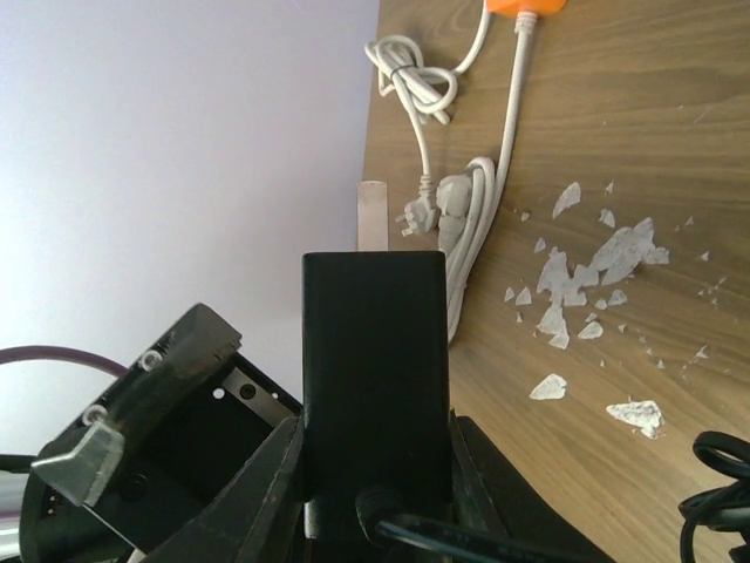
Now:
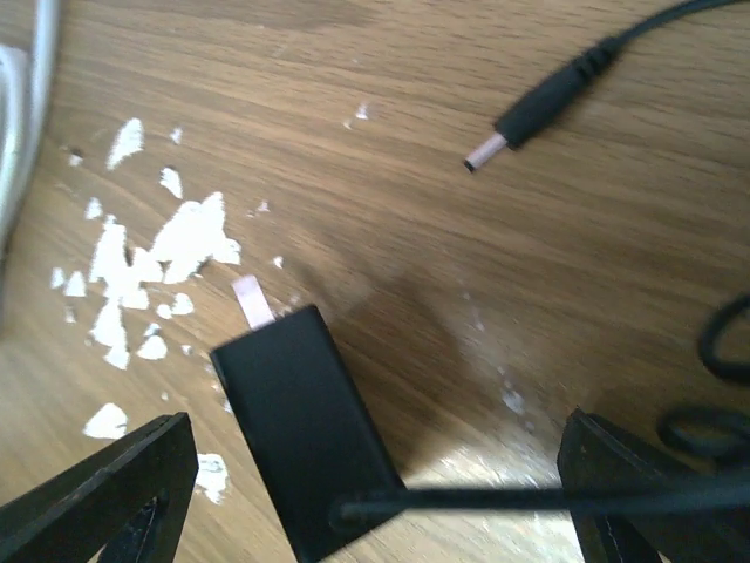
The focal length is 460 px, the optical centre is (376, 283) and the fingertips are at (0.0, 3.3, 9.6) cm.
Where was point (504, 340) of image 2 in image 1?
out of view
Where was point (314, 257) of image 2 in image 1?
[741, 249]
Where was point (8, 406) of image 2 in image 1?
[464, 385]
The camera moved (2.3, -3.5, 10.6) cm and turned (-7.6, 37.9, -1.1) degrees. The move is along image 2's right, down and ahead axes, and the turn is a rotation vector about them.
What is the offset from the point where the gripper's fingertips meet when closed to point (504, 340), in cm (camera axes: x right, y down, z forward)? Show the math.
Match in image 1: out of view, so can't triangulate
Depth ≈ 10.5 cm
Right of the camera = (x - centre x) × depth / focal length = (504 - 376) × 10.5 / 460 = 2.9 cm
Down from the camera = (y - centre y) × depth / focal length = (340 - 283) × 10.5 / 460 = 1.3 cm
From the fingertips = (right, down, depth) - fingertips = (2.9, 1.3, 10.5) - (0.0, 3.3, 9.6) = (2.9, -2.0, 0.9) cm
Would the fingertips close on that exact spot? no
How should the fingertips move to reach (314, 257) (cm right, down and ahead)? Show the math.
Match in image 1: (741, 249)
Lens distortion: too large to triangulate
Depth ≈ 13.3 cm
Right of the camera = (x - centre x) × depth / focal length = (314 - 376) × 13.3 / 460 = -1.8 cm
Down from the camera = (y - centre y) × depth / focal length = (257 - 283) × 13.3 / 460 = -0.8 cm
From the fingertips = (right, down, depth) - fingertips = (-1.8, -0.8, 13.3) - (0.0, 3.3, 9.6) = (-1.8, -4.1, 3.7) cm
Would the fingertips close on that exact spot? no
